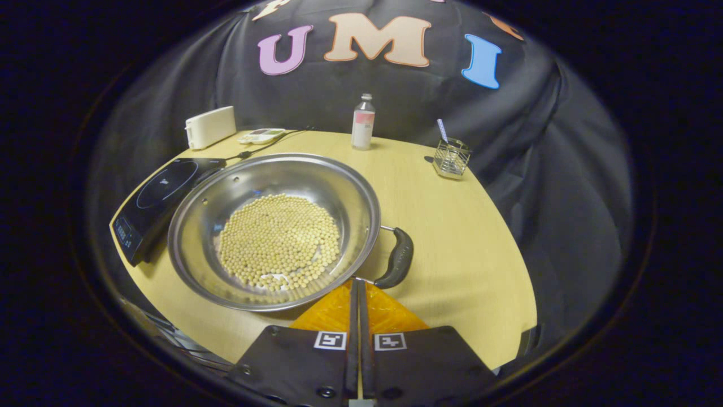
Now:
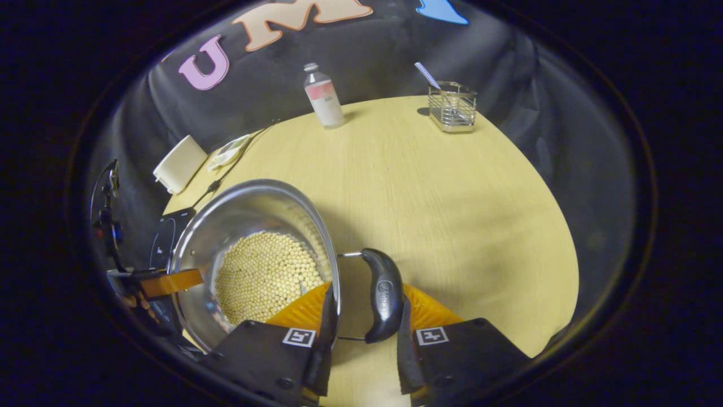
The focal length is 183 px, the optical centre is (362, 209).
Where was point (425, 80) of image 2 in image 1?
[439, 134]
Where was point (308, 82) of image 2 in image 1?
[359, 108]
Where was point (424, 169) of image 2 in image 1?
[419, 192]
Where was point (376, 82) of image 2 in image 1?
[402, 127]
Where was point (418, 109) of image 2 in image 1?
[425, 156]
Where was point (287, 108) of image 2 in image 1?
[323, 122]
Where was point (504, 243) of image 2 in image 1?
[467, 244]
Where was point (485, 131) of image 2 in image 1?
[470, 183]
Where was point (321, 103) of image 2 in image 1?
[360, 127]
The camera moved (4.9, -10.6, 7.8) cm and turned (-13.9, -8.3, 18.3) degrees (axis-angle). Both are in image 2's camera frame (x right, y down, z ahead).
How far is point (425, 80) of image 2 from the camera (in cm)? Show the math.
Same point in image 1: (439, 134)
Lens distortion: too large to triangulate
Estimated depth ≈ 40.1 cm
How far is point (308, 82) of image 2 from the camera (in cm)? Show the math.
Same point in image 1: (359, 108)
Lens distortion: too large to triangulate
Estimated depth ≈ 29.1 cm
